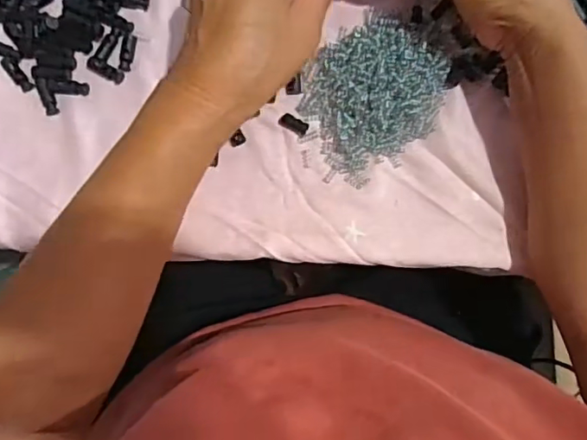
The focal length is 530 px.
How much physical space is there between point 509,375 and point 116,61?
13.26 inches

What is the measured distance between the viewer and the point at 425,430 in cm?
25.4

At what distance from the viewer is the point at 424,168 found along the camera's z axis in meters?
0.368

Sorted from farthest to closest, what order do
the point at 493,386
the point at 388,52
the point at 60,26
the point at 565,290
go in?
1. the point at 60,26
2. the point at 388,52
3. the point at 565,290
4. the point at 493,386

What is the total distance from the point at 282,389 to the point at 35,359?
128 mm

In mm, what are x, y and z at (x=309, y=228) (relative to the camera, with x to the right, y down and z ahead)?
(13, 6, 377)

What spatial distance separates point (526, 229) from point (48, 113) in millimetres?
342

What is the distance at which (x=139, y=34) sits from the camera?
0.398 meters

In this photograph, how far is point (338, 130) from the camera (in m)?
0.371

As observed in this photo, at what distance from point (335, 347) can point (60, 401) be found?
15.7 centimetres

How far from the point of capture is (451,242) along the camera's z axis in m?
0.365

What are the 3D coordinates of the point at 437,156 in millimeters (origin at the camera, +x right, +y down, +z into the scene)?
(102, -46, 367)

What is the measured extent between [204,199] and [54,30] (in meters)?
0.155

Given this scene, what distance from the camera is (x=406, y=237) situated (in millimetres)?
370

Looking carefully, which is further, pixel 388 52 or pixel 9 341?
pixel 388 52

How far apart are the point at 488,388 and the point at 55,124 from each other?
339mm

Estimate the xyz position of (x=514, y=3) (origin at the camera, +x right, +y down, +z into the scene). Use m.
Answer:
(0.125, -0.122, 0.287)

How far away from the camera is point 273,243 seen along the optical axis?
0.381m

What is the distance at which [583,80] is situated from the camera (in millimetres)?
292

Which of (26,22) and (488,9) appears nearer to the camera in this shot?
(488,9)

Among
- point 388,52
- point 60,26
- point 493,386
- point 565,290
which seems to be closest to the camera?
point 493,386

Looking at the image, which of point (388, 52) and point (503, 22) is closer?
point (503, 22)

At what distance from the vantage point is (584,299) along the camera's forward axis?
30.7cm
